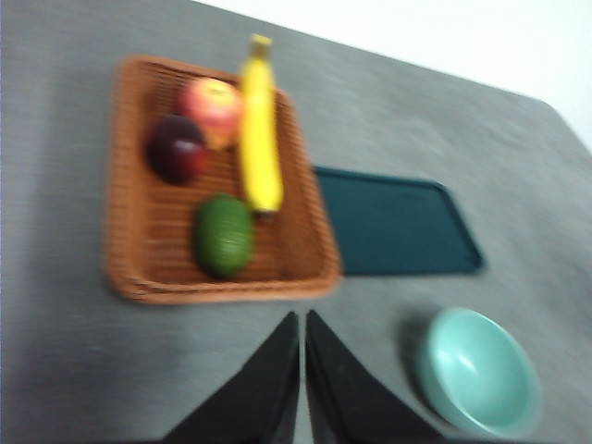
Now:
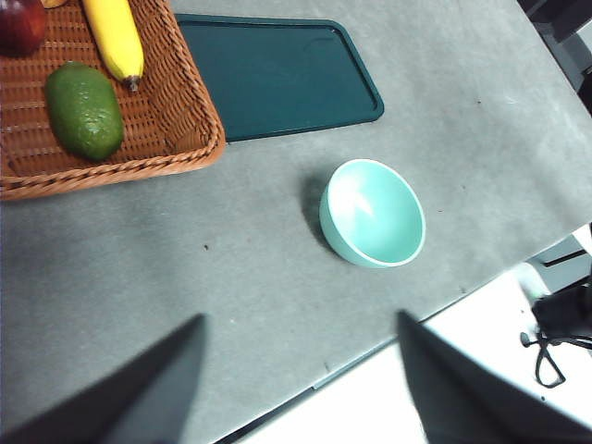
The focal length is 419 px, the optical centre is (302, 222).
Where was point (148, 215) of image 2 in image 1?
[254, 335]
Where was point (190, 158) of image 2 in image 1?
[304, 286]
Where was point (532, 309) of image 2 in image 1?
out of view
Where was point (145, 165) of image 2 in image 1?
[264, 287]
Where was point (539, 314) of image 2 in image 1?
out of view
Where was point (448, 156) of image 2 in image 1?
[554, 323]
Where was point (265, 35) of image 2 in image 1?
[375, 188]
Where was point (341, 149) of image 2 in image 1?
[440, 297]
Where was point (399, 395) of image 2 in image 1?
out of view
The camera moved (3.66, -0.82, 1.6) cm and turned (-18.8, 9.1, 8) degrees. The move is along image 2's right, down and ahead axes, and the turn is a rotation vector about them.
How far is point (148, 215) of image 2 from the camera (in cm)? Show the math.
Match in image 1: (254, 335)
Lens distortion: small
Without the rotation = (254, 335) rotated by (18.8, -9.1, -8) degrees = (194, 206)
Shift in x = 194 - 148 = 46 px
Pixels from centre = 194 - 302 = -108 px
Depth = (focal length * move right - pixels from centre * move ahead) / shift = (419 * 3.66 - (-108) * 1.6) / 46 = (1533.54 - (-172.8)) / 46 = 1706.34 / 46 = 37.1 cm
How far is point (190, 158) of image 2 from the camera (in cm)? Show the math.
Match in image 1: (304, 286)
Lens distortion: small
Without the rotation = (304, 286) rotated by (18.8, -9.1, -8) degrees = (236, 151)
Shift in x = 236 - 190 = 46 px
Pixels from centre = 236 - 302 = -66 px
Depth = (focal length * move right - pixels from centre * move ahead) / shift = (419 * 3.66 - (-66) * 1.6) / 46 = (1533.54 - (-105.6)) / 46 = 1639.14 / 46 = 35.6 cm
